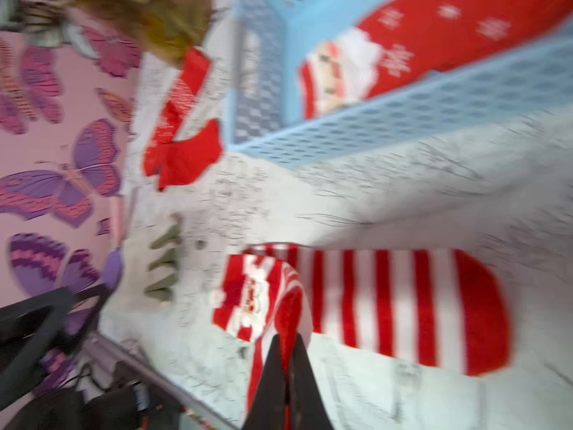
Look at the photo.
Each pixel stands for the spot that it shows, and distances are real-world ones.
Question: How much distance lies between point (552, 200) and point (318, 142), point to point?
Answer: 6.4 inches

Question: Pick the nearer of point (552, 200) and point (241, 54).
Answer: point (552, 200)

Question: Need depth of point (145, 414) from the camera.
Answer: 14.0 inches

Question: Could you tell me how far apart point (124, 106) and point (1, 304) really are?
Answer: 19.4 inches

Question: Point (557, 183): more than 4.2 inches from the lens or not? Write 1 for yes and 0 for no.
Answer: 1

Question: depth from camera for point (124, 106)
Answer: 26.0 inches

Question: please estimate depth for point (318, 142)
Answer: 8.3 inches

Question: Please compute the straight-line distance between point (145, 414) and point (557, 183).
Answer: 20.3 inches

